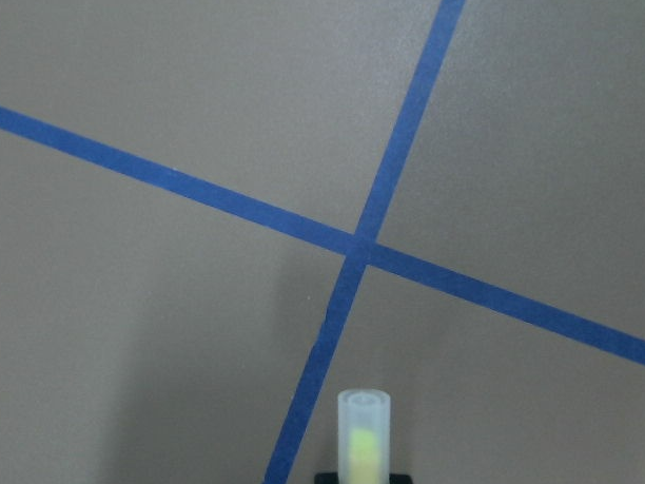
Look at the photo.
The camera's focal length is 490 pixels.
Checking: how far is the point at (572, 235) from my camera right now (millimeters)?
211 millimeters.
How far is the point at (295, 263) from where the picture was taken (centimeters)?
22.0 centimeters.
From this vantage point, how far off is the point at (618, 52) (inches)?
8.4 inches.
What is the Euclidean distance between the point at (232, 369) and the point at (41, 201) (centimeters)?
12.0 centimeters.
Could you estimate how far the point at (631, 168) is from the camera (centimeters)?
21.1 centimeters.
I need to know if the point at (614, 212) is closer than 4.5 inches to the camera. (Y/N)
N.
